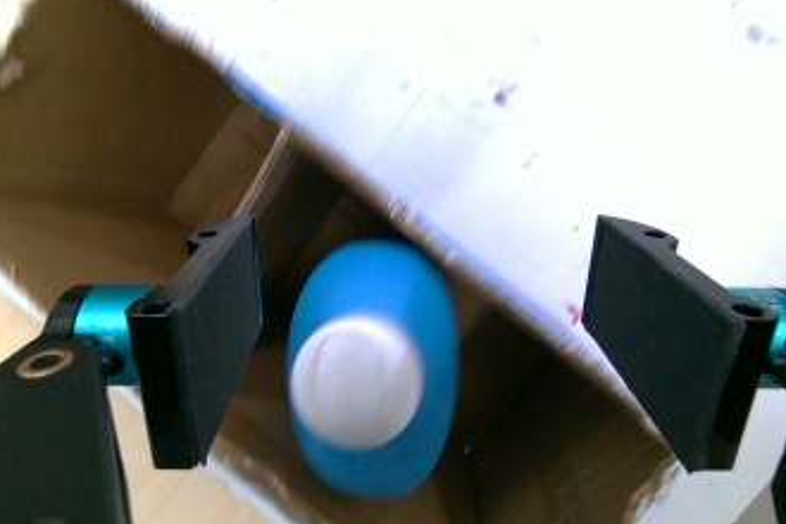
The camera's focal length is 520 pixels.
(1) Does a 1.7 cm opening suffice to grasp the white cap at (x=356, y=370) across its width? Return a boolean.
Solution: false
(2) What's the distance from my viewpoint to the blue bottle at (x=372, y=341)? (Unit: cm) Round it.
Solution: 12 cm
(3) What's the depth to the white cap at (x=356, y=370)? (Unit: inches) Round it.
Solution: 5 in
